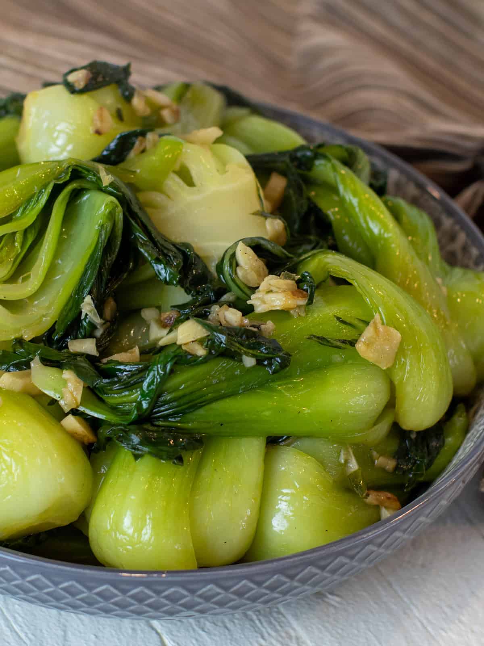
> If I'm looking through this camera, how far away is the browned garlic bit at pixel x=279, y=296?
25.4 centimeters
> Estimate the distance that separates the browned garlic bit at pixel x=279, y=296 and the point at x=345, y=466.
5.1 centimeters
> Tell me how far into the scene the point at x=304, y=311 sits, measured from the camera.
25.9 centimeters
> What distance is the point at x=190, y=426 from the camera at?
24.9 centimeters
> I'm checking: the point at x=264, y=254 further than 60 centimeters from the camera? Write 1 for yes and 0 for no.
0
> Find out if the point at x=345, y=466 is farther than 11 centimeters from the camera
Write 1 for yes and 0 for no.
1
